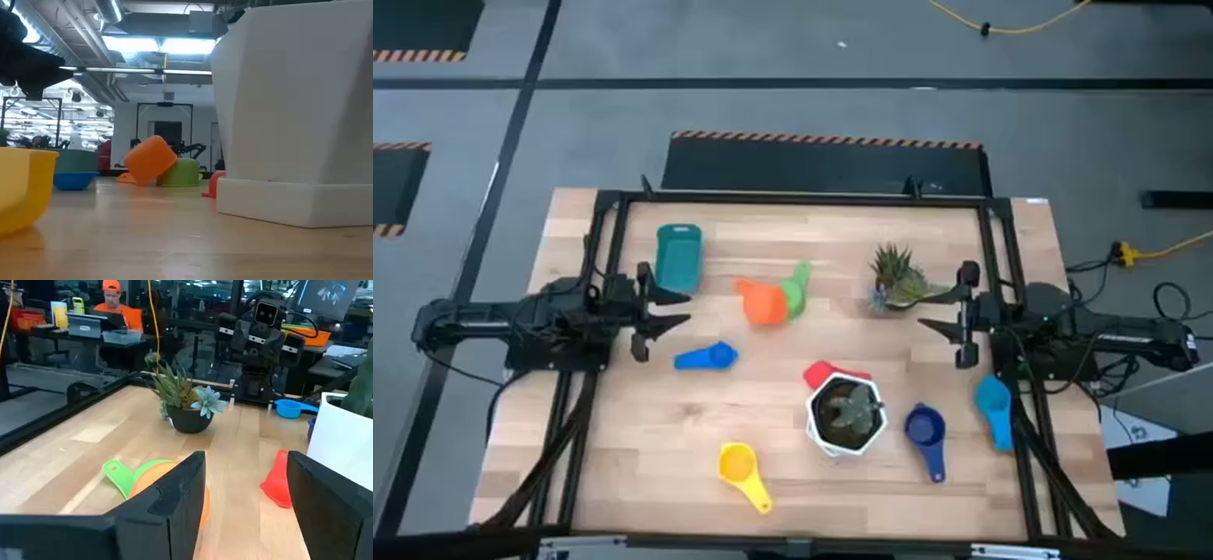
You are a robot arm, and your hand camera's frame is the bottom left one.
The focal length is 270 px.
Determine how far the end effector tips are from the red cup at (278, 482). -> 29.4 centimetres.
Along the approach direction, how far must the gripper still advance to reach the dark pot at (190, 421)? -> 38.7 centimetres.
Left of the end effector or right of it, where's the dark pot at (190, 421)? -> Left.
